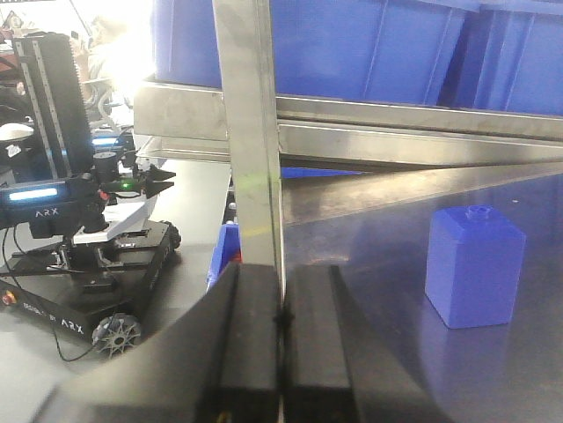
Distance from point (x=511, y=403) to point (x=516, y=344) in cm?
5.1

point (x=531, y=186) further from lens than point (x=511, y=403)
yes

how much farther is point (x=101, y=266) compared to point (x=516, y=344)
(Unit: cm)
104.6

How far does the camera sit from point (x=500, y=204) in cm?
46.9

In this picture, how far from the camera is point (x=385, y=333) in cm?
28.3

